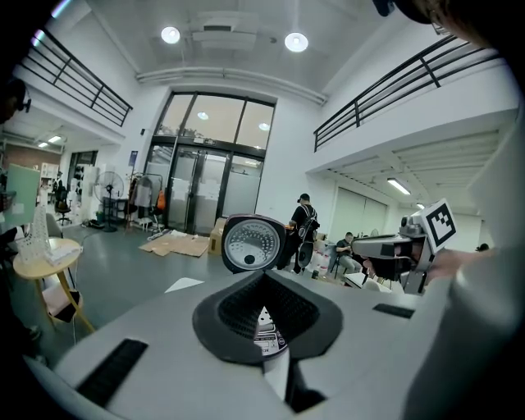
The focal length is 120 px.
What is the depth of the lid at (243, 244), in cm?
50.1
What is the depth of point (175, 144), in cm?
280.4
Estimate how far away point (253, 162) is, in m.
3.324
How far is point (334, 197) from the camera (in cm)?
350.8
